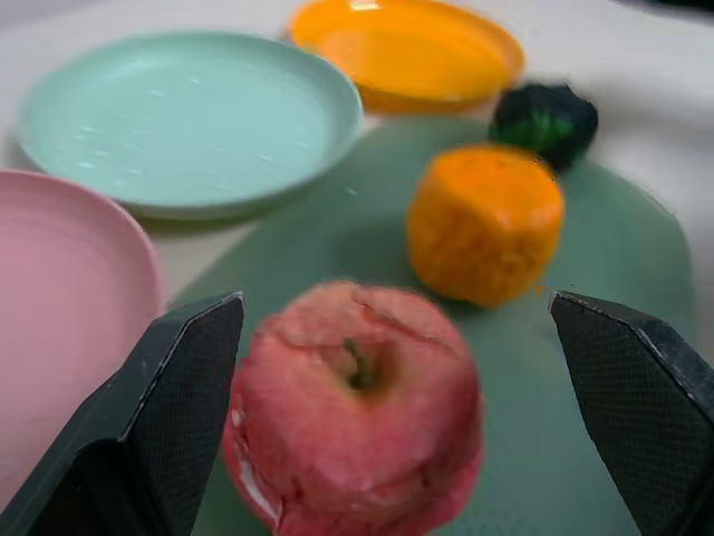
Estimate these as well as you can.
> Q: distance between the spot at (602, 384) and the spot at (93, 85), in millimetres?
Estimated: 345 mm.
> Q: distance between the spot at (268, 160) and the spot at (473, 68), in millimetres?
Estimated: 227 mm.
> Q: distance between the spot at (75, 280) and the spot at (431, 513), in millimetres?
Estimated: 180 mm.
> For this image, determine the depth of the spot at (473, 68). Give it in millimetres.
It's about 389 mm away.
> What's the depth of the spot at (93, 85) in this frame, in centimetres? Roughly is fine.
30 cm.
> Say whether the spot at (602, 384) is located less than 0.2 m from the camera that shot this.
yes
